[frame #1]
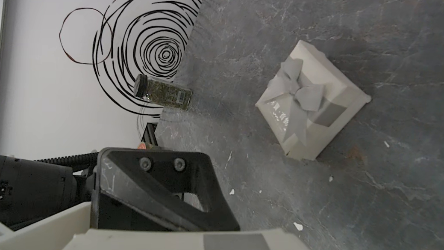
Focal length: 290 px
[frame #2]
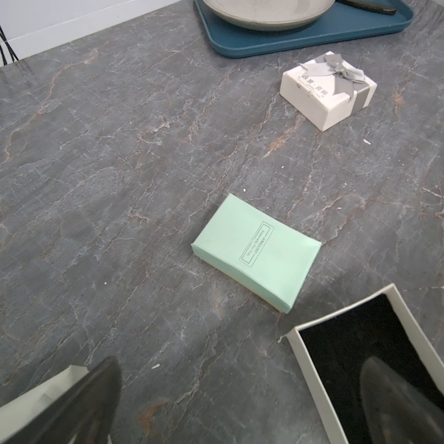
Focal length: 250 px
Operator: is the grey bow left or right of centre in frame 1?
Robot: right
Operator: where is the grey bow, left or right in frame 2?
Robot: right
